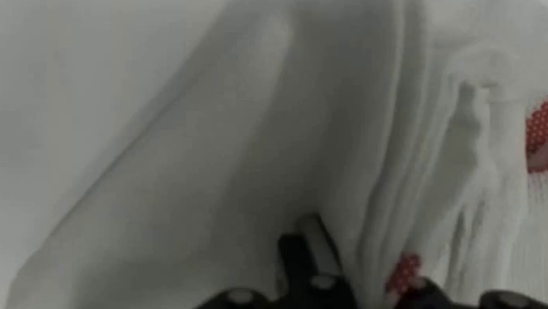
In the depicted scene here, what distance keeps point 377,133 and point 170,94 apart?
0.195 feet

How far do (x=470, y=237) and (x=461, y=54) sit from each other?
0.173ft

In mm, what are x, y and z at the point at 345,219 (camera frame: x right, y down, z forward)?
(19, 18, 159)

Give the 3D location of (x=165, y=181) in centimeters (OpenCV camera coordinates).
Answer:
(-3.4, 0.8, 17.7)

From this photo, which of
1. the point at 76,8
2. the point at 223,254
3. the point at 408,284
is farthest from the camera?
the point at 223,254

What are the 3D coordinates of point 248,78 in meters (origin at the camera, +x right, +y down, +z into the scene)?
(-0.008, -0.022, 0.170)

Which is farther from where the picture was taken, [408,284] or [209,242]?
[209,242]

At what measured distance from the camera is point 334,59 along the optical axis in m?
0.168

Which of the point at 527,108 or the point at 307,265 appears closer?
the point at 307,265

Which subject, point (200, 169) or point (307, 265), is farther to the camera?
point (200, 169)

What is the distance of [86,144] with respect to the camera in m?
0.169

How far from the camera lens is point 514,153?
17.4cm

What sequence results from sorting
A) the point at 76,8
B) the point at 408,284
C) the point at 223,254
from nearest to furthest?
the point at 408,284 < the point at 76,8 < the point at 223,254

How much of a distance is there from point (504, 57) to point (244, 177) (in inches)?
3.21

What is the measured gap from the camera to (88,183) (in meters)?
0.172

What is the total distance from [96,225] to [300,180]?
0.065 metres

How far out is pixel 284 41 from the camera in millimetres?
168

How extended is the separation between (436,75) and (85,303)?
0.129 meters

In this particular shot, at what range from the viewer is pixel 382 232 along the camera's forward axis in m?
0.151

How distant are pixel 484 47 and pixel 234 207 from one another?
8.5 cm

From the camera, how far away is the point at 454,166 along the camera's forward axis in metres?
0.164

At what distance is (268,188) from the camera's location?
17.8cm

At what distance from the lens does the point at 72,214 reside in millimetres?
173
